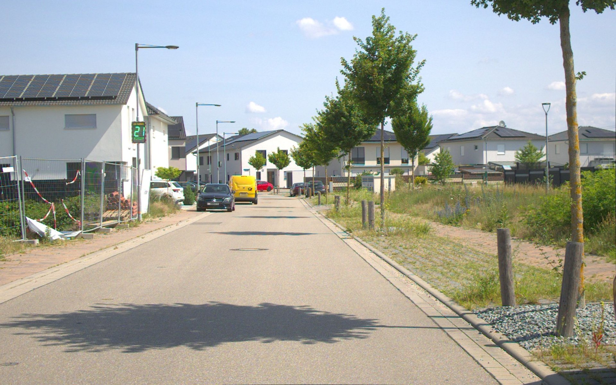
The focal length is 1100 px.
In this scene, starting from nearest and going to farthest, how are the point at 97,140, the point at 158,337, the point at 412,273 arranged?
1. the point at 158,337
2. the point at 412,273
3. the point at 97,140

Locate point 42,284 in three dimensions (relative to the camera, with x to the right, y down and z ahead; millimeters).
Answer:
(-3642, 1319, 15223)

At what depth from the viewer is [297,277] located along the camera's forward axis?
16.5 meters

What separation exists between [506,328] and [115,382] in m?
4.06

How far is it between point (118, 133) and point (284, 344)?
159 ft

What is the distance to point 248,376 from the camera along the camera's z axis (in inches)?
326

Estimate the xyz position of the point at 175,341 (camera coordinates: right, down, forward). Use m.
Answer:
(-1.18, 1.38, 9.94)

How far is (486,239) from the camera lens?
24.7 meters

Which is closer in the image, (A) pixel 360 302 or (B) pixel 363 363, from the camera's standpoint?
(B) pixel 363 363

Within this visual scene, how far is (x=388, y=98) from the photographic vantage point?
100ft

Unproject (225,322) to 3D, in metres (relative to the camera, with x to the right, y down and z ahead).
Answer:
(-0.82, 1.36, 11.22)

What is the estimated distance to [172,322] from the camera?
11260 mm

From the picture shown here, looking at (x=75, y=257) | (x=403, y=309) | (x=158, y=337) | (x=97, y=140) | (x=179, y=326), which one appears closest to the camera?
(x=158, y=337)

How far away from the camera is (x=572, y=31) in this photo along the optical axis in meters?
10.4

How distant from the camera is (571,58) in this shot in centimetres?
1034

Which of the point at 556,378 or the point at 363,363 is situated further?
the point at 363,363

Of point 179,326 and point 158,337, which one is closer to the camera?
point 158,337

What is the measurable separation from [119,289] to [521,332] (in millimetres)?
6369

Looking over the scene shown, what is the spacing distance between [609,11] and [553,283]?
4.92 meters

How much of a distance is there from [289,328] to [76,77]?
5182 cm

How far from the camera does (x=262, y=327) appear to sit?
10914 mm

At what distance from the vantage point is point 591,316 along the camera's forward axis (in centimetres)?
1017

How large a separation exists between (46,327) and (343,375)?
3.76 m
